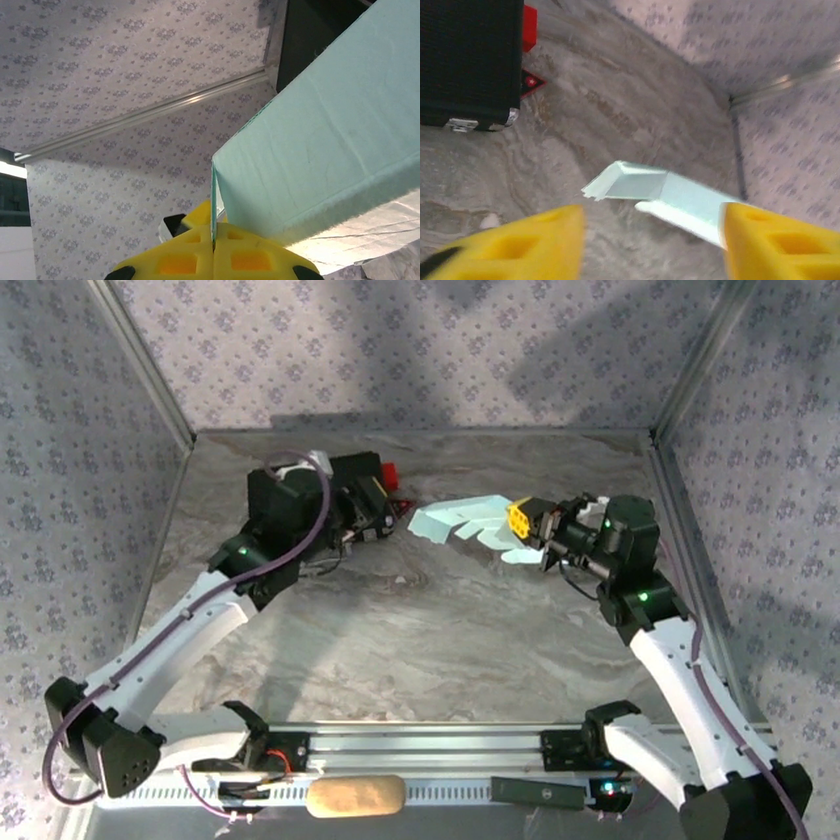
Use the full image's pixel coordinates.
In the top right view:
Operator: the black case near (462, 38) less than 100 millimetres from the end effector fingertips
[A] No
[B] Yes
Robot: [A] No
